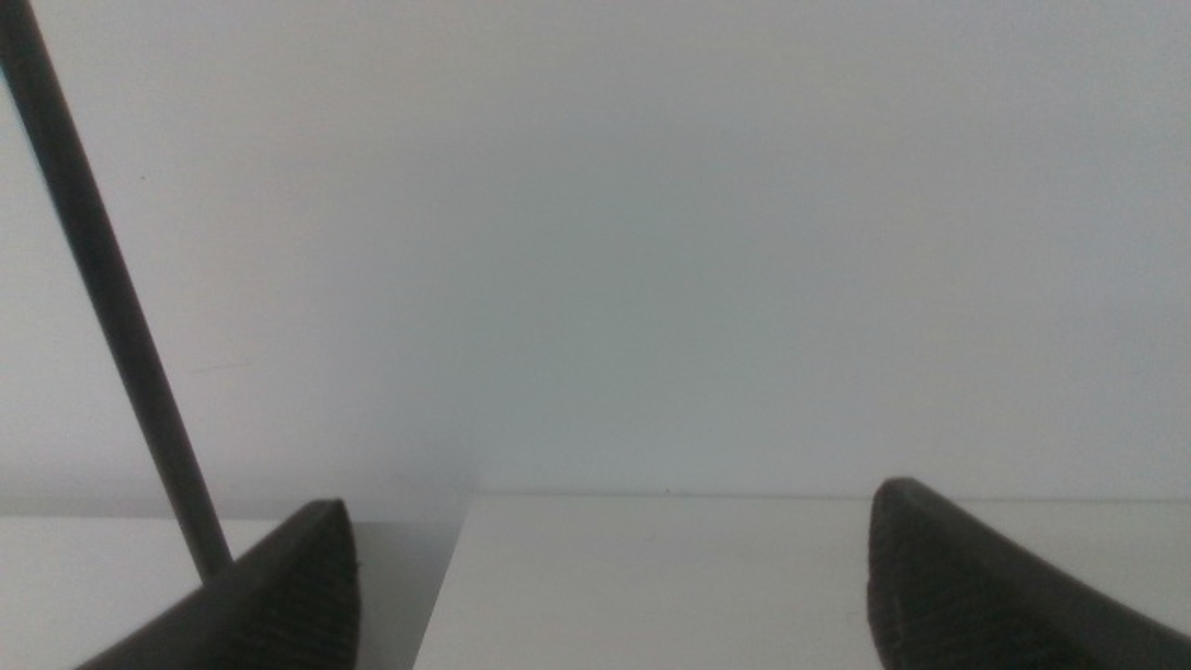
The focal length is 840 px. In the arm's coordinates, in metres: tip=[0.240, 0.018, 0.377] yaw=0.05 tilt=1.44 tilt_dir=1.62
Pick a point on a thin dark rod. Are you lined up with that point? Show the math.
Thin dark rod: at (112, 300)
Going straight down, the gripper lands: below the image
Error right in the image ≈ -0.216 m
Error up in the image ≈ 0.242 m
Image right, in the arm's axes = (cos(yaw), sin(yaw)) = (cos(0.05), sin(0.05)) = (0.999, 0.050)
Image up, in the arm's axes = (-sin(yaw), cos(yaw)) = (-0.050, 0.999)
Move = error right × image right + error up × image up = -0.216 × (0.999, 0.050) + 0.242 × (-0.050, 0.999) = (-0.228, 0.231) m
New position = tip + move = (0.240, 0.018) + (-0.228, 0.231) = (0.012, 0.249) m
Distance to move = √((-0.228)² + 0.231²) = 0.325 m
Lined up (within 0.02 m)? 0.325 ≥ 0.02, so no
